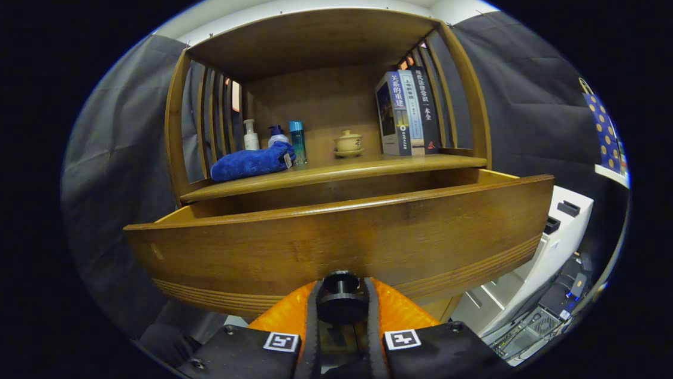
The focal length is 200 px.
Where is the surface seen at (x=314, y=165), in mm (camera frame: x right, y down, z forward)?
(-49, -61, 433)

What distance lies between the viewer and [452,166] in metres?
0.279

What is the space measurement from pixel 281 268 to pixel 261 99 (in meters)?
0.682

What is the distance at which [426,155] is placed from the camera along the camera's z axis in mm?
426

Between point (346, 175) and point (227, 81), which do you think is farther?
point (227, 81)

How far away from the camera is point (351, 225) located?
0.449 feet

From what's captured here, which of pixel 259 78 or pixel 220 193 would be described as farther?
pixel 259 78

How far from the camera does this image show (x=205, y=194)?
0.290m

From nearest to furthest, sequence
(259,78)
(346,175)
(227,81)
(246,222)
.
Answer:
(246,222) → (346,175) → (227,81) → (259,78)

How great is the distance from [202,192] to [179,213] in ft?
0.200

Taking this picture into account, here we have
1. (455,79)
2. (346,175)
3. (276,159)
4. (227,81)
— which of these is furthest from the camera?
(455,79)

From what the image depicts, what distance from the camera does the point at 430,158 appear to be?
0.343 metres

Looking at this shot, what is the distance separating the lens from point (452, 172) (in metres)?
0.352

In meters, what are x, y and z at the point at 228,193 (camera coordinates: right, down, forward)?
(-0.179, 0.004, 0.290)

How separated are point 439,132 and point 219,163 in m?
0.539

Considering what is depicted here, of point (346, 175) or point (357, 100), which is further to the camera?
point (357, 100)

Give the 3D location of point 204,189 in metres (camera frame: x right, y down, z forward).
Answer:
(-0.264, -0.006, 0.328)

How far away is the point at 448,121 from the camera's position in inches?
14.78

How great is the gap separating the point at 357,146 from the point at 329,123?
16.1 cm

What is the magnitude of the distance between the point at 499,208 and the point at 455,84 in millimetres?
1081

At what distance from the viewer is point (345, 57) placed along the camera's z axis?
1.685 ft

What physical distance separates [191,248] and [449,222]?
23.3 cm

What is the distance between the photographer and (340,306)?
105mm
